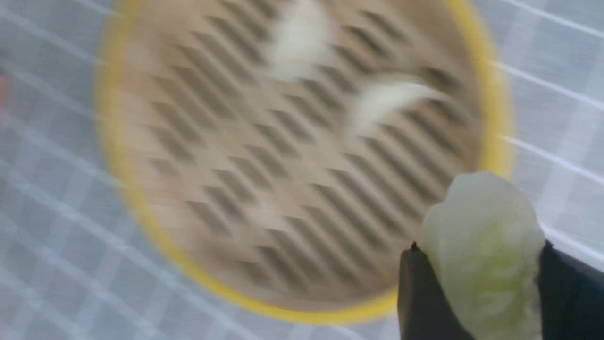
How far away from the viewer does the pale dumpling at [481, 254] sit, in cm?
10.7 centimetres, roughly.
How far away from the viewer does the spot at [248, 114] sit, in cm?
28.3 centimetres, roughly.
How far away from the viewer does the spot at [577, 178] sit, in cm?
24.6 centimetres, roughly.
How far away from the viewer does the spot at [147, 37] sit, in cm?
26.0 centimetres, roughly.
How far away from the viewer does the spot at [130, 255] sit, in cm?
32.3 centimetres, roughly.
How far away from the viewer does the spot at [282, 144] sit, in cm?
27.9 centimetres, roughly.
